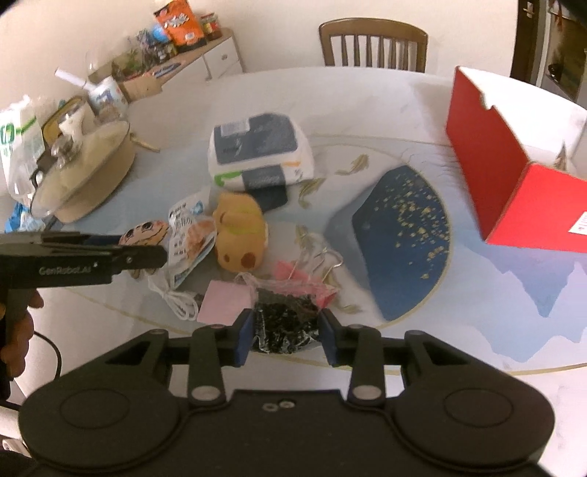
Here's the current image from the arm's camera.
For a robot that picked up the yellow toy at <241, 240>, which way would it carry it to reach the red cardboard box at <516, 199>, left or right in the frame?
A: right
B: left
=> A
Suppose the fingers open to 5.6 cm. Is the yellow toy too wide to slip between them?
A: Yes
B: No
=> B
